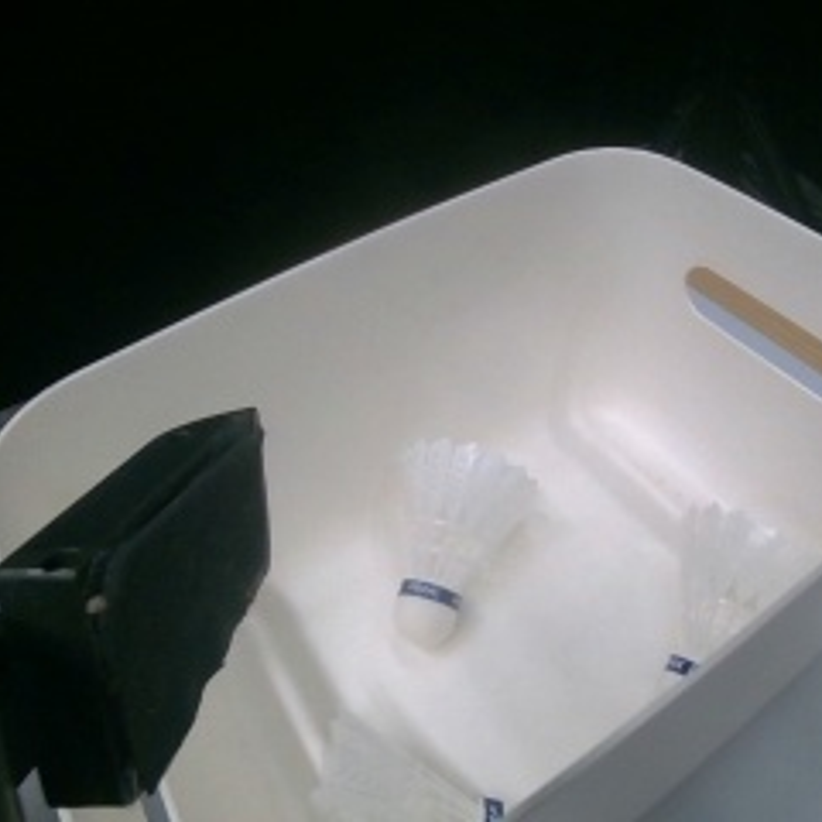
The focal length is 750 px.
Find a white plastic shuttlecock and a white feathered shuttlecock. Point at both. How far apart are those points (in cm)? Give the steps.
White plastic shuttlecock: pixel (464, 488), depth ≈ 36.7 cm
White feathered shuttlecock: pixel (731, 549), depth ≈ 31.6 cm
Difference across the image ≈ 11.8 cm
Depth difference = 36.7 − 31.6 = 5.1 cm
Distance = √(difference across the image² + depth difference²) = √(11.8² + 5.1²) = 12.9 cm
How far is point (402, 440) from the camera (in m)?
0.336
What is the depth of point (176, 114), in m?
1.050
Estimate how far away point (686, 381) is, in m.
0.331
